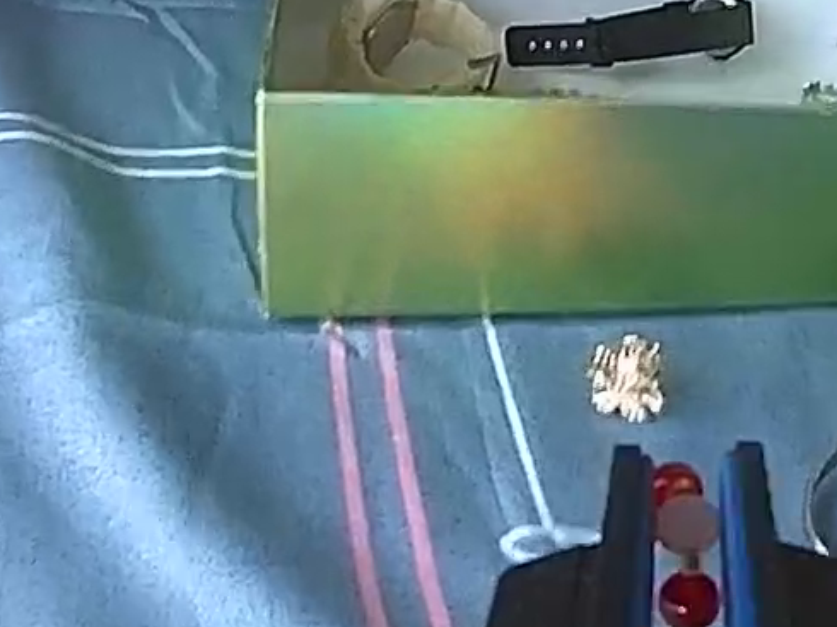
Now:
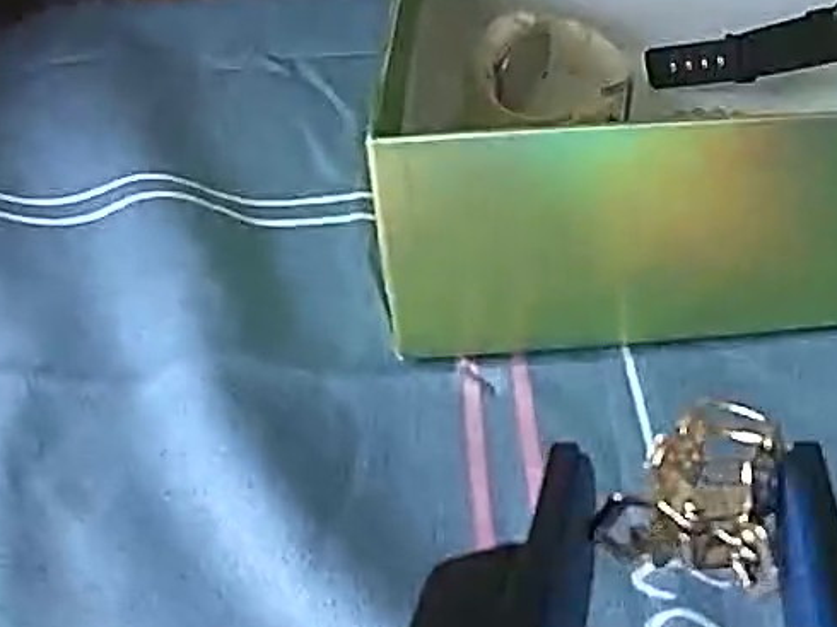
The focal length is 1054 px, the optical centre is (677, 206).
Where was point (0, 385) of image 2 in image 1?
out of view
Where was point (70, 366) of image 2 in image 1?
out of view
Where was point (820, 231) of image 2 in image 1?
[684, 216]
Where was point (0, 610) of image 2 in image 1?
out of view
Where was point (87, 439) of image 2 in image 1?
out of view
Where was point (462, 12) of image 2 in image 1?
out of view
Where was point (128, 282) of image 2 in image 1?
out of view
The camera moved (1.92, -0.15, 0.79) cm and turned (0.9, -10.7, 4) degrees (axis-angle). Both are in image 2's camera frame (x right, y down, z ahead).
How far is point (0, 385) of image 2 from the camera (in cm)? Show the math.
In image 1: out of view, so can't triangulate
Depth ~ 27.1 cm
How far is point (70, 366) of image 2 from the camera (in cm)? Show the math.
In image 1: out of view, so can't triangulate
Depth ~ 28.2 cm
